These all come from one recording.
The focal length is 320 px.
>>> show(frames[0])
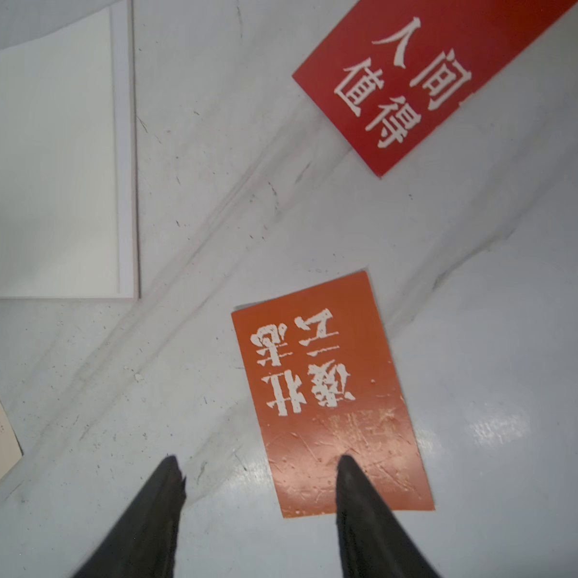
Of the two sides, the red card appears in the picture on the right.
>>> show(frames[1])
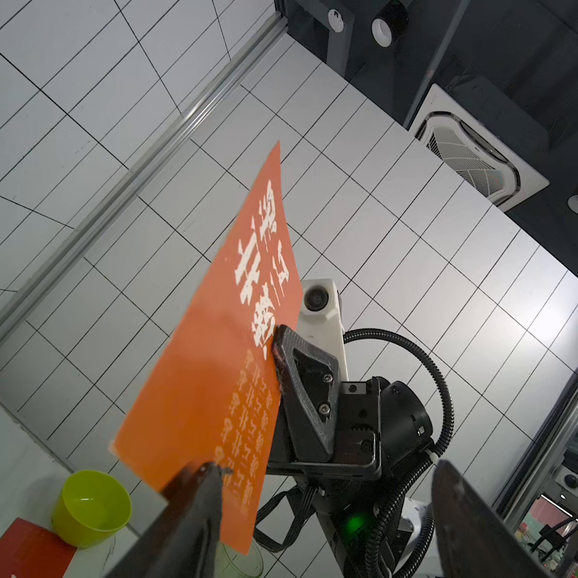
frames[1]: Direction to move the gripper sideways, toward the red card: left.
